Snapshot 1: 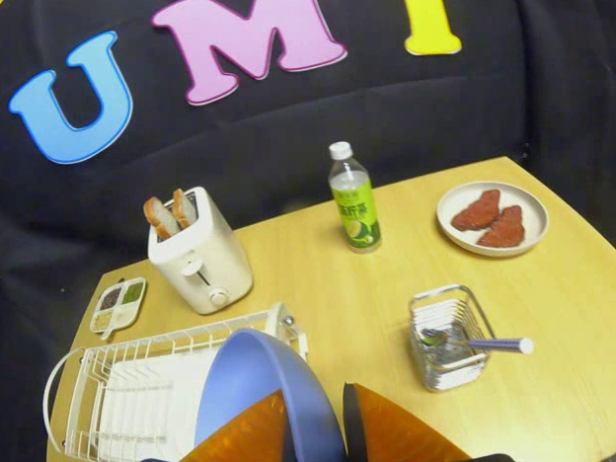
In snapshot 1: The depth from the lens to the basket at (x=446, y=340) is 36.2 centimeters.
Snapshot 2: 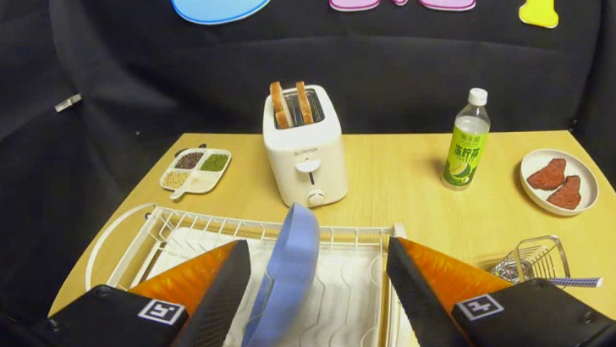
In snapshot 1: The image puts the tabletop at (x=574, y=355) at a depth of 27.3 centimeters.
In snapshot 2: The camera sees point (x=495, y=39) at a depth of 48.9 centimeters.
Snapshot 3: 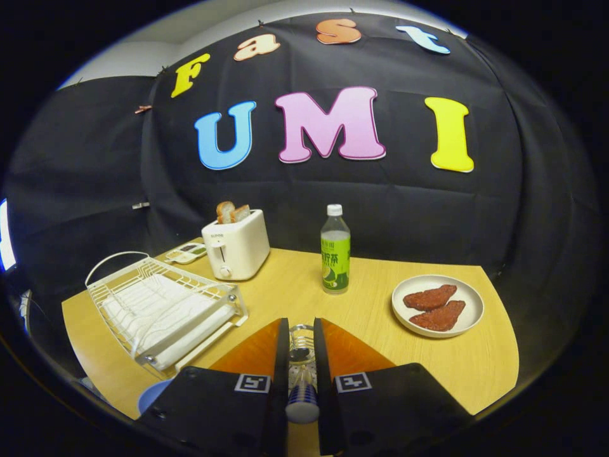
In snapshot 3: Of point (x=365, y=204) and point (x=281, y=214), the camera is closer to point (x=365, y=204).
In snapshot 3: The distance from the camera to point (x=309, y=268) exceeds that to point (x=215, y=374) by 52.3 centimeters.
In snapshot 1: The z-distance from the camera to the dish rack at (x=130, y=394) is 41.8 centimeters.
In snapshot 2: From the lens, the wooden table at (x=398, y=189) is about 51.7 centimeters away.
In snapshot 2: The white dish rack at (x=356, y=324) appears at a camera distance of 31.6 centimeters.
